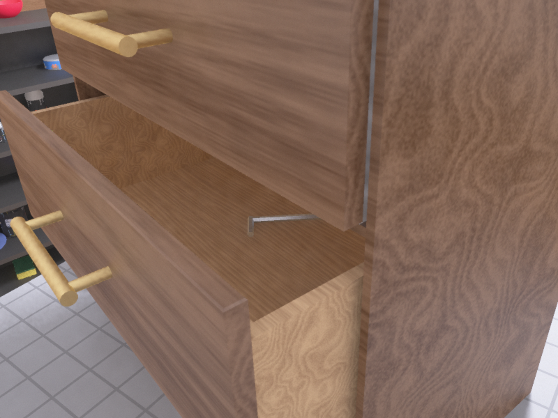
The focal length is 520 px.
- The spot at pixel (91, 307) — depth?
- roughly 63.3 cm
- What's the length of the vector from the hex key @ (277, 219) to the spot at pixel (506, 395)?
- roughly 25.8 cm
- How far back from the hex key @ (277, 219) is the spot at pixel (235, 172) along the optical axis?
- roughly 10.2 cm
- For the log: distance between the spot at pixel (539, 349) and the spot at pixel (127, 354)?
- roughly 41.1 cm
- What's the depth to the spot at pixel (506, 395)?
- roughly 45.6 cm
